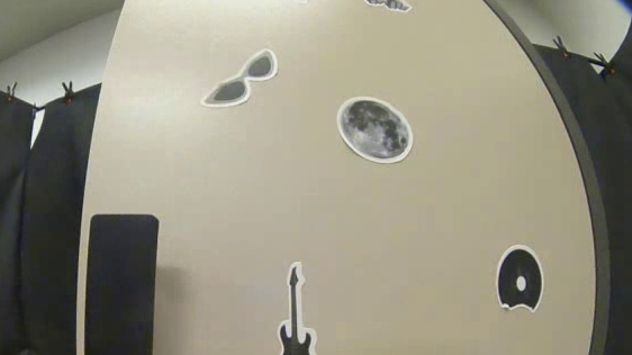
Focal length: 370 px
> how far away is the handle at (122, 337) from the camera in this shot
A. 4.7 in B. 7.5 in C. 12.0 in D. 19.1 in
A
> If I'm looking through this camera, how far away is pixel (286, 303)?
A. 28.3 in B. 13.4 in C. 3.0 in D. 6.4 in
D
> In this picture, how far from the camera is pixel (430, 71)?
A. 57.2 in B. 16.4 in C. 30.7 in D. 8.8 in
D
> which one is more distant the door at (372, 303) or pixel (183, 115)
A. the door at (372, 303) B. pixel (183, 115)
B
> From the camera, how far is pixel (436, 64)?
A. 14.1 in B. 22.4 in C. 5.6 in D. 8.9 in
D
